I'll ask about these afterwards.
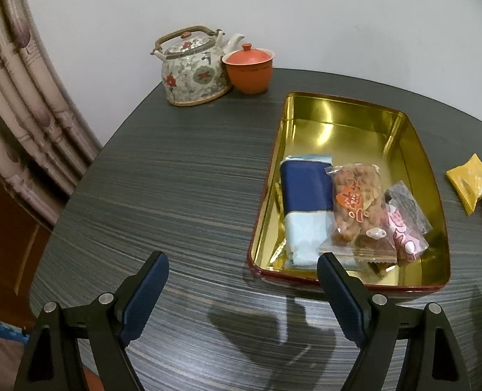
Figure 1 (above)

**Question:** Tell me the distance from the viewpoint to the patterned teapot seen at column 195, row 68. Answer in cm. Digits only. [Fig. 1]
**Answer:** 30.9

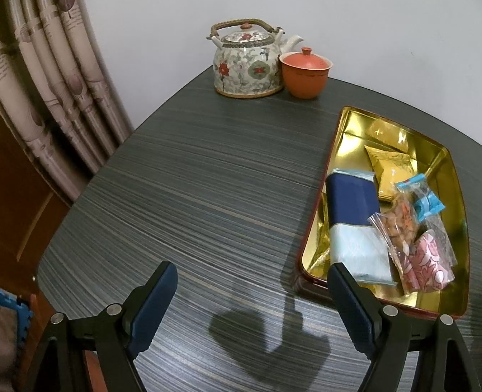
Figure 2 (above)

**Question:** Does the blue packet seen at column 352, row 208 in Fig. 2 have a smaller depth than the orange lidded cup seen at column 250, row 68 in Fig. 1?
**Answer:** yes

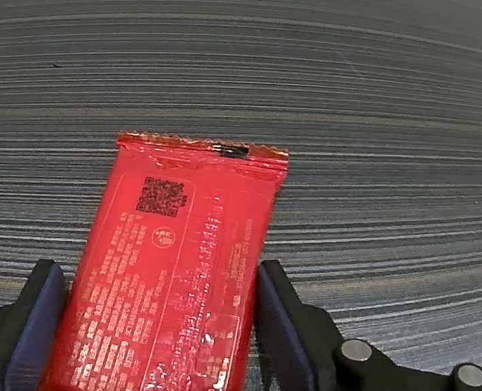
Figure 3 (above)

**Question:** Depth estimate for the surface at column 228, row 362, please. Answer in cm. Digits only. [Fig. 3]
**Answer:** 9.8

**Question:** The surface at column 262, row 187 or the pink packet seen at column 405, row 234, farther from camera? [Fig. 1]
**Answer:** surface at column 262, row 187

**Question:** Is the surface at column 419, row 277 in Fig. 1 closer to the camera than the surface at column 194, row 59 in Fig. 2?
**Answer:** yes

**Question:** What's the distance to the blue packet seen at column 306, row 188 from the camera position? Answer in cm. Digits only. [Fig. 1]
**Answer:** 18.8

